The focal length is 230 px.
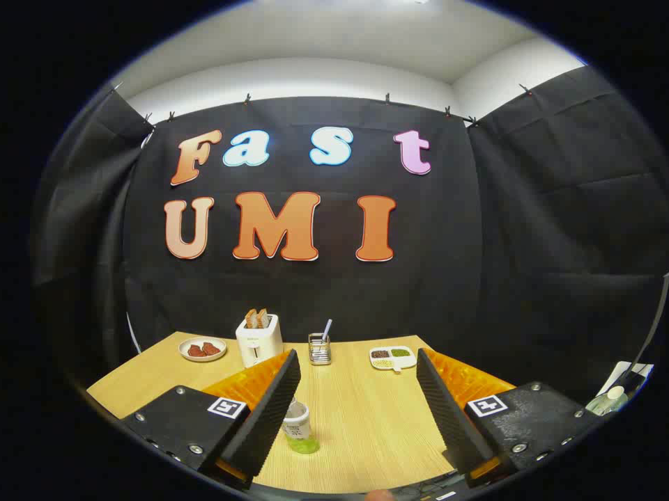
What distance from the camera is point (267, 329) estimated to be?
24.75 inches

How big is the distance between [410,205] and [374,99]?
2.542ft

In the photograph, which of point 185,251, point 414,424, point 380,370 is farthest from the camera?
point 185,251

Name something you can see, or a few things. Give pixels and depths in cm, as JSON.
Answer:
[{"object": "wooden table", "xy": [366, 425], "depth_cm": 34.6}]

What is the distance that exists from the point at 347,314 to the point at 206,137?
1206mm

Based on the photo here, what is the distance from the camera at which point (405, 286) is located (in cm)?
90.0

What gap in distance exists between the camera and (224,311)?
865 mm

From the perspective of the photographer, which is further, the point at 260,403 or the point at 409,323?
the point at 409,323

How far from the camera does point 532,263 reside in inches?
25.41

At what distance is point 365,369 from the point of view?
627 millimetres

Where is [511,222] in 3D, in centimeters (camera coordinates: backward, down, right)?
(-75.2, -15.0, 74.5)

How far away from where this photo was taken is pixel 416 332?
89.7cm

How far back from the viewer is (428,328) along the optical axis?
894 mm

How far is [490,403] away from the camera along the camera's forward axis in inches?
2.09

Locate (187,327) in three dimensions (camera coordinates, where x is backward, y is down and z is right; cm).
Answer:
(-86.4, 40.2, -71.2)

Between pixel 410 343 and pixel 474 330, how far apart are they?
0.36 metres

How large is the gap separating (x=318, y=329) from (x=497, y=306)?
787mm

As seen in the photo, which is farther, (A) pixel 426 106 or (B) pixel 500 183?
(A) pixel 426 106
